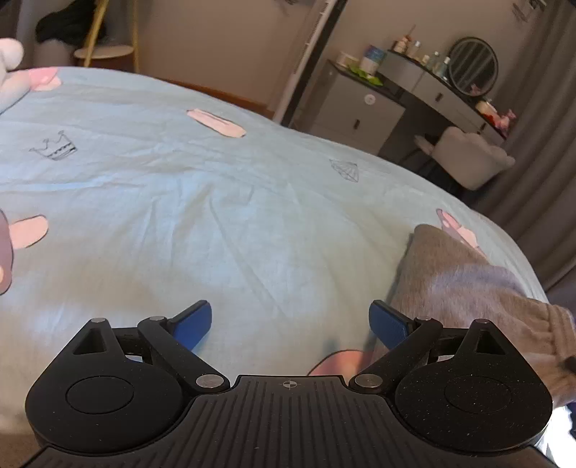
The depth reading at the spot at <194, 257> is 200mm.
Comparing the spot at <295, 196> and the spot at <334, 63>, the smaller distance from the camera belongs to the spot at <295, 196>.
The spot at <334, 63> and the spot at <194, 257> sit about 1470mm from each other.
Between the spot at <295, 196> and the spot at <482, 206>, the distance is 1727mm.
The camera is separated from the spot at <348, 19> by 1133mm.
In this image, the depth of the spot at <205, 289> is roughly 185mm.
